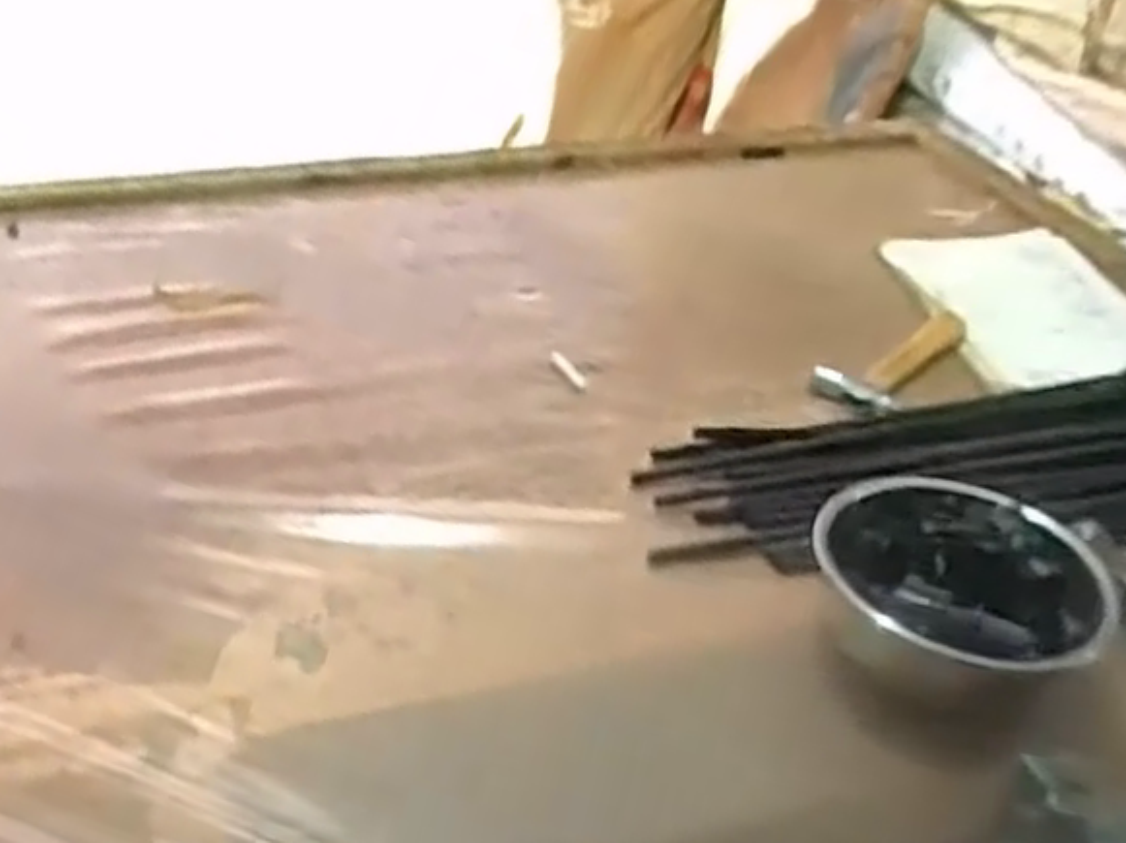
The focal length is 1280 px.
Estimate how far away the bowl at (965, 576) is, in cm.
68.6
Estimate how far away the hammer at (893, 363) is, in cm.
95.5
